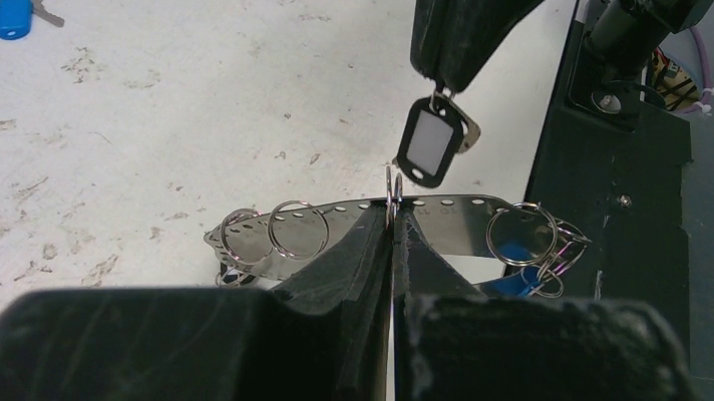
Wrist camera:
Scanning upward from the bottom edge of the image, which of the black tag at pixel [431, 142] or the blue key at pixel [11, 25] do you hit first?
the black tag
Suppose a toy car drives from the blue key at pixel [11, 25] straight to the photo's right side. Does it have to cross the middle of the photo?
yes
Suppose a leash fixed at the camera lets a toy go as far as the blue key at pixel [11, 25] at most. Could the toy get to the black tag at pixel [431, 142]?
yes
Suppose the image is mirrored top-to-bottom; is the black tag at pixel [431, 142] then positioned lower in it than the blue key at pixel [11, 25]?
no
Counting pixel columns from the left edge, does the blue key at pixel [11, 25] sit in a lower-numbered column than the black tag at pixel [431, 142]?
yes
